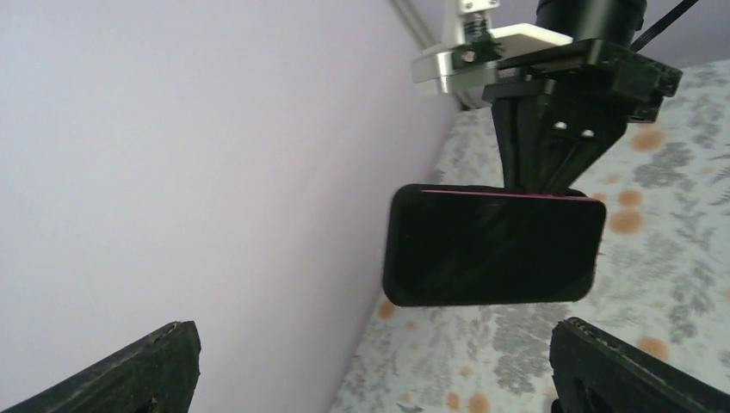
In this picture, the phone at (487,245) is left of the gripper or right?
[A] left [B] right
B
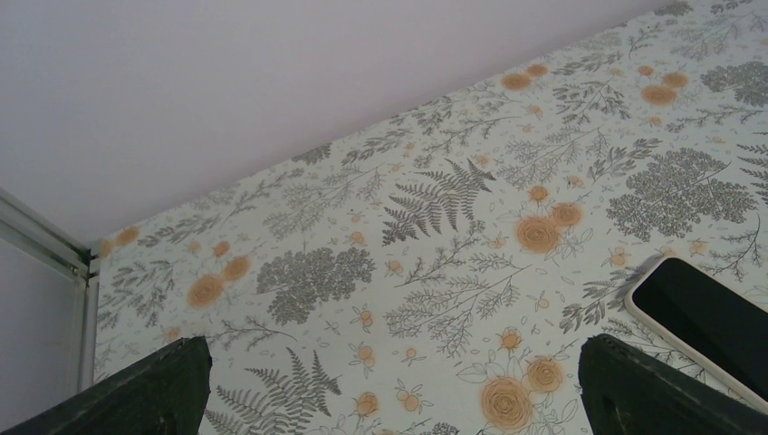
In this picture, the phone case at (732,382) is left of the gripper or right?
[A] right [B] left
A
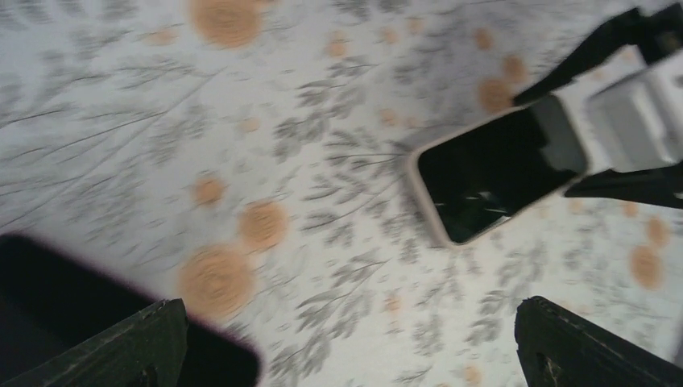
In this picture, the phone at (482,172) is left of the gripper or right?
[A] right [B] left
A
